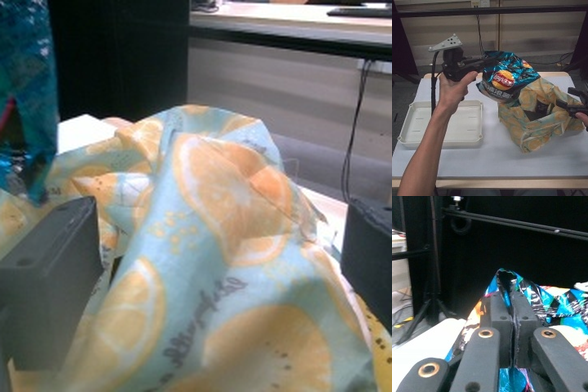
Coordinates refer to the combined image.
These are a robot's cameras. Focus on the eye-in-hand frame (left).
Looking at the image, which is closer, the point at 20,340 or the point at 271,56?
the point at 20,340

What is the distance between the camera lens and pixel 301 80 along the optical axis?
1462 mm

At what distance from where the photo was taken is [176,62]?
139.1 cm

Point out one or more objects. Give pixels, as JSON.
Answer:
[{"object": "cloth bag", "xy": [219, 245]}]

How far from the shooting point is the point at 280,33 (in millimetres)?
1134

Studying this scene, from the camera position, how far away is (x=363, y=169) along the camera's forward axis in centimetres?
148.7

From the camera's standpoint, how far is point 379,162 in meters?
1.439

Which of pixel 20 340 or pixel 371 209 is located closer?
pixel 20 340

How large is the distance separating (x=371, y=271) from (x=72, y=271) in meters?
0.071

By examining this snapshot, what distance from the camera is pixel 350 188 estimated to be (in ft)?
5.138

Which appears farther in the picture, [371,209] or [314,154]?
[314,154]

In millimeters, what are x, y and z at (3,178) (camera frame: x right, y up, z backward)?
(-107, 10, -195)

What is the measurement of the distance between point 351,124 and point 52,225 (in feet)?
4.994

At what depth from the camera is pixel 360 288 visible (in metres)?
0.094

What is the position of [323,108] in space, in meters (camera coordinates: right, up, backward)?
(0.522, 0.357, -1.455)

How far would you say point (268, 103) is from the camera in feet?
5.250

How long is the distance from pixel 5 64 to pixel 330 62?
1.410m

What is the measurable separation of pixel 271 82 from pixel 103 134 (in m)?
1.086
